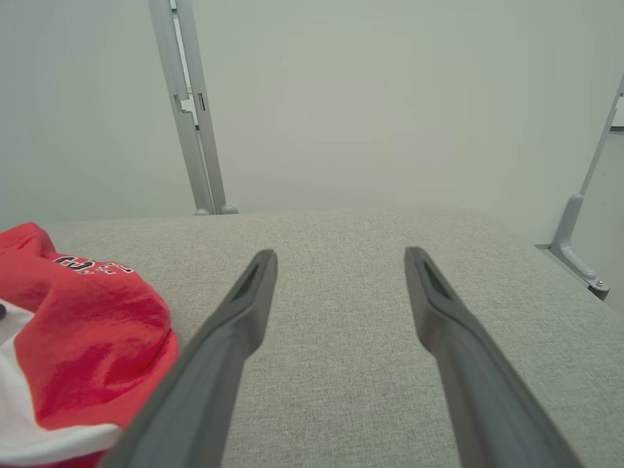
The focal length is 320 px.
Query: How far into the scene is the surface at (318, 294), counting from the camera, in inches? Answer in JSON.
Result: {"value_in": 12.0}
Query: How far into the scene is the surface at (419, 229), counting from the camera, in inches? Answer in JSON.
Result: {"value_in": 16.6}
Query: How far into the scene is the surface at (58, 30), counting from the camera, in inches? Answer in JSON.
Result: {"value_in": 24.3}
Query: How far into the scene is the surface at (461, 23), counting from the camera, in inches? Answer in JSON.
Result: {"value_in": 24.9}
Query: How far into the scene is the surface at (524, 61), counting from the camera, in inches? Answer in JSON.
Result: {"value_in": 26.4}
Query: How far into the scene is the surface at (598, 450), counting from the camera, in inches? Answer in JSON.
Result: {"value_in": 7.1}
